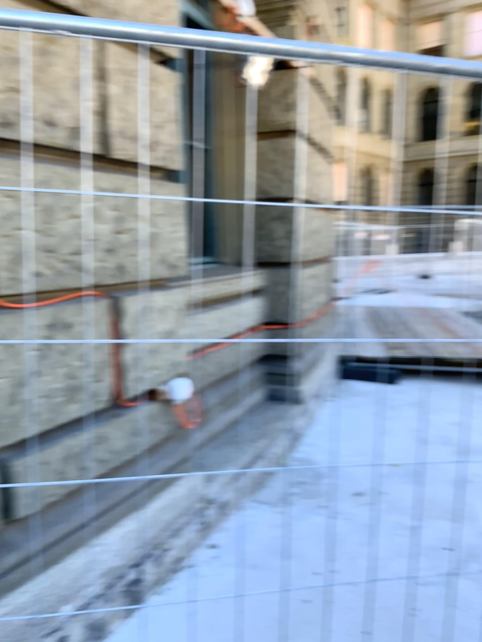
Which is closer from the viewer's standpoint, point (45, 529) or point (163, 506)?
point (45, 529)

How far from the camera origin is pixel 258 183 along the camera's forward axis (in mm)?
4379

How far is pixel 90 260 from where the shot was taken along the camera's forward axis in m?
2.13

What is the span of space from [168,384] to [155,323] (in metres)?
0.32

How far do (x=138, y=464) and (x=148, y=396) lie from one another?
0.31 metres

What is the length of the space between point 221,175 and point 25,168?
2571 mm

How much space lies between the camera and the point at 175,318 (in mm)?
2941

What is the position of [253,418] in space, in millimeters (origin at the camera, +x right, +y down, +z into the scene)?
(85, 737, 3996)

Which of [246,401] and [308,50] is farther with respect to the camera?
[246,401]

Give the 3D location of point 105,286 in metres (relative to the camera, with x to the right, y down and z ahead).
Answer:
(-0.56, -0.14, 2.22)

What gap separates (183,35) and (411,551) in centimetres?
272

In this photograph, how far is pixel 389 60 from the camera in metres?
1.23

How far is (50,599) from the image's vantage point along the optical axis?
77.7 inches

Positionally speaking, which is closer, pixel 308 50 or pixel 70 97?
pixel 308 50

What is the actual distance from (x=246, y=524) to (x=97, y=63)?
2.40 meters

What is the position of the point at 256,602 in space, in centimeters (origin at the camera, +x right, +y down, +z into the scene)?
(6, 129, 246)

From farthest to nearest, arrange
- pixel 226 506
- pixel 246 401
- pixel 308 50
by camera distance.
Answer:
pixel 246 401
pixel 226 506
pixel 308 50

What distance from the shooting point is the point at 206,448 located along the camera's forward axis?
10.9 ft

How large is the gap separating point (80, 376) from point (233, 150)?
270 cm

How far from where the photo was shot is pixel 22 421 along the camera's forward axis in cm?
189

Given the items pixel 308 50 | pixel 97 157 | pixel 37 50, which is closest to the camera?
pixel 308 50

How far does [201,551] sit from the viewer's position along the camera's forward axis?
2.73 metres

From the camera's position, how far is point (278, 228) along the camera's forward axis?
4555mm
